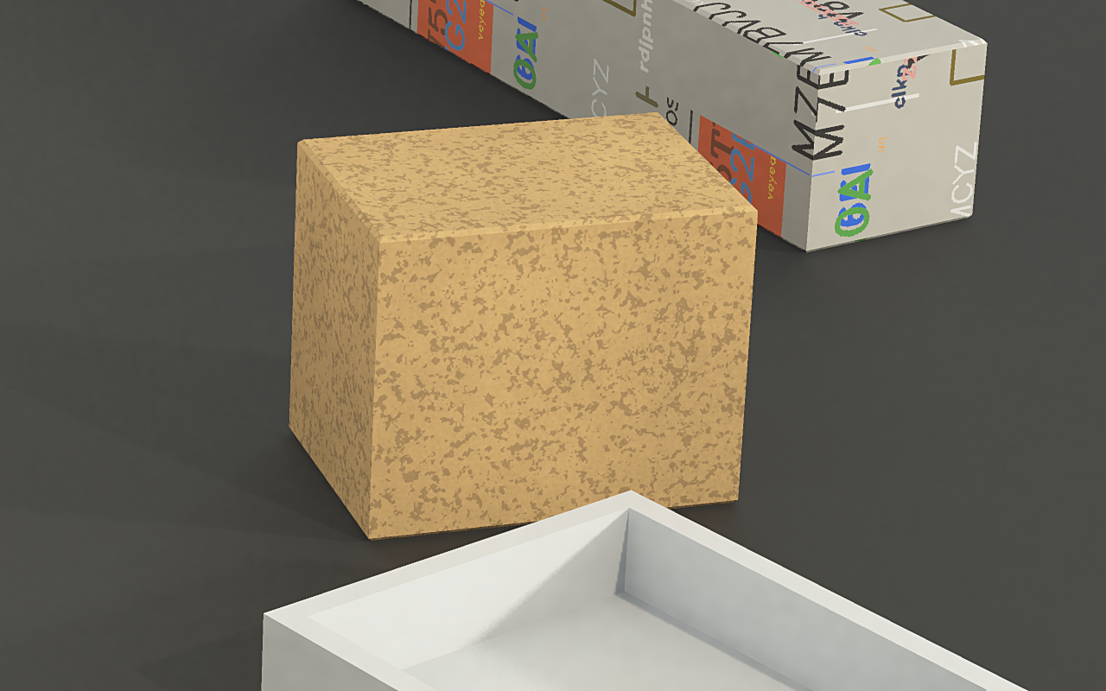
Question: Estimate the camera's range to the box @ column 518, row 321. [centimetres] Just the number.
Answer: 82.0

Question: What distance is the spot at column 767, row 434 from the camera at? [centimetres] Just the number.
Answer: 87.6

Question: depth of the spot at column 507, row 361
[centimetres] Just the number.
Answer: 82.2

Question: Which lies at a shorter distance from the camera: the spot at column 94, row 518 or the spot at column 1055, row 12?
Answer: spot at column 94, row 518

